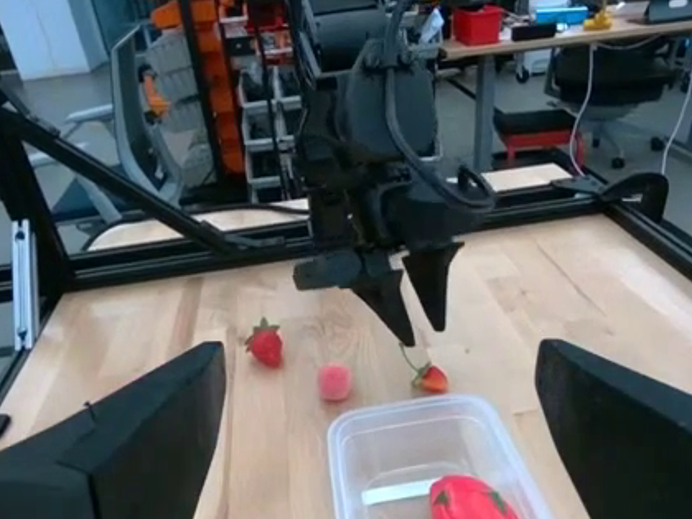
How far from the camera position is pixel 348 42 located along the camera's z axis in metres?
0.41

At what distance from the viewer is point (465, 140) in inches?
127.14

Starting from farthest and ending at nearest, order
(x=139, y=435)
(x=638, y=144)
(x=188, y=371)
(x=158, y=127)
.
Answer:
(x=638, y=144)
(x=158, y=127)
(x=188, y=371)
(x=139, y=435)

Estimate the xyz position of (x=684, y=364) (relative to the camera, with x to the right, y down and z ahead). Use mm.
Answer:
(295, 92, 469)

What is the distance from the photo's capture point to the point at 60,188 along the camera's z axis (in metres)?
2.34

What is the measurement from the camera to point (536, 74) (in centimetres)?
451.3

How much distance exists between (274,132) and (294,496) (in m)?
2.10

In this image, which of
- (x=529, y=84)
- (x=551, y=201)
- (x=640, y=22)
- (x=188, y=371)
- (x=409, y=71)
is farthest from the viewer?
(x=529, y=84)

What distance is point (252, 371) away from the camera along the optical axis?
1.683ft

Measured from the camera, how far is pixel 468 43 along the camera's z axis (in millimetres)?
2194

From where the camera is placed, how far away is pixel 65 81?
196.55 inches

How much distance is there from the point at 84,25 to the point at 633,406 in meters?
5.96

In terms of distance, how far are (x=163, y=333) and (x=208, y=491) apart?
224 mm

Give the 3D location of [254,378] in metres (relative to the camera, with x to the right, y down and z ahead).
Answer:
(-0.087, 0.113, 0.504)

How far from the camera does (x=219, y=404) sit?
0.10m

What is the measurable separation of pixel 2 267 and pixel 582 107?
8.587ft

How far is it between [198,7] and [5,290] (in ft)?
6.51

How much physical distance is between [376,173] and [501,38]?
81.60 inches

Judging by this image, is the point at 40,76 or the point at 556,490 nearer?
the point at 556,490

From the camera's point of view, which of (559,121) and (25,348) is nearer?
(25,348)

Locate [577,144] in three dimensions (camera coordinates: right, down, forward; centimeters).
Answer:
(116.0, -57.8, 271.7)

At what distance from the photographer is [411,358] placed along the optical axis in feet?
1.67

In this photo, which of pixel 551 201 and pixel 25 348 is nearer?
pixel 25 348
